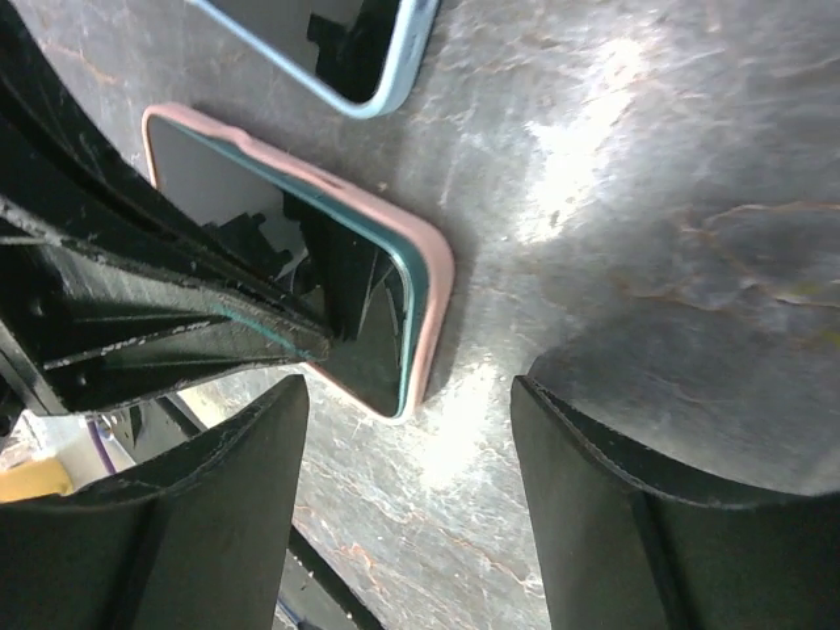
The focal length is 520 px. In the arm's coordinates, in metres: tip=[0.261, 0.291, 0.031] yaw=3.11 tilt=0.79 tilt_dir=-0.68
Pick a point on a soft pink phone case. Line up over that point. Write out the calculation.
Soft pink phone case: at (412, 229)
Where the gripper would land: (454, 358)
Gap right in the picture: about -0.010 m
Gap up in the picture: about 0.043 m
Picture right, in the arm's axes = (cos(yaw), sin(yaw)) = (cos(3.11), sin(3.11)) = (-1.000, 0.032)
Picture up, in the arm's axes = (-sin(yaw), cos(yaw)) = (-0.032, -1.000)
Move = gap right * picture right + gap up * picture up = -0.010 * (-1.000, 0.032) + 0.043 * (-0.032, -1.000) = (0.009, -0.043) m
Target = tip + move = (0.261, 0.291) + (0.009, -0.043) = (0.270, 0.248) m
Distance to move = sqrt(0.009^2 + (-0.043)^2) = 0.044 m
Lined up before the move (within 0.02 m)? 0.044 >= 0.02, so no
